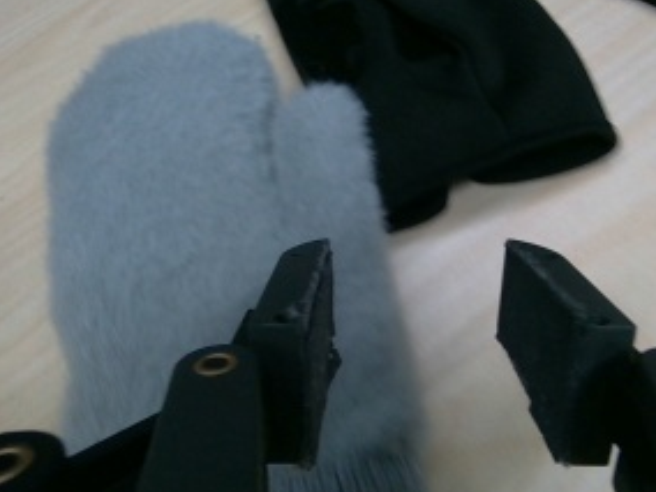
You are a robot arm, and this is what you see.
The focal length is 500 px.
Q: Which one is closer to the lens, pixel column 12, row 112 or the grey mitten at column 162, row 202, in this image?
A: grey mitten at column 162, row 202
